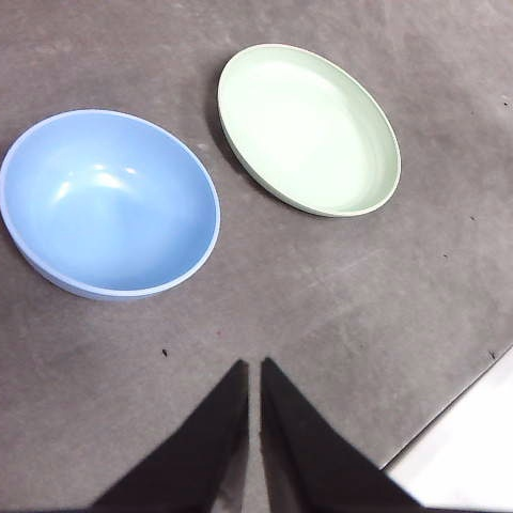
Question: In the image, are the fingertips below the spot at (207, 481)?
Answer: no

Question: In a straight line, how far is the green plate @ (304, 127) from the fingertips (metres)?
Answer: 0.404

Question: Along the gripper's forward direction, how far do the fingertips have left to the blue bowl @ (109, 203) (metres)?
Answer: 0.240

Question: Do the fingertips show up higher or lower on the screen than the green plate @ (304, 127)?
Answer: lower

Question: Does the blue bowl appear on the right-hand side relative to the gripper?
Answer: no

